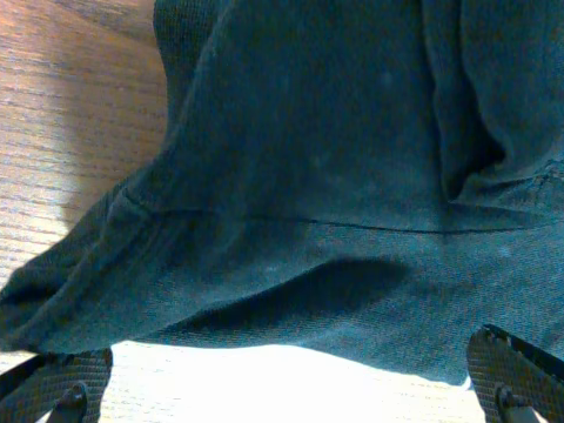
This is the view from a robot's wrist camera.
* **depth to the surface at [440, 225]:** 118 mm
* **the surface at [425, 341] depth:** 132 mm
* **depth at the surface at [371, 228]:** 117 mm
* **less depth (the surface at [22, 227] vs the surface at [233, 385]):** The surface at [22, 227]
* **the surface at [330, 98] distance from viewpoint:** 102 mm
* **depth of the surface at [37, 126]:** 100 mm
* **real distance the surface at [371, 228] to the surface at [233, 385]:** 75 mm
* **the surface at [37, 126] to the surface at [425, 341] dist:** 137 mm
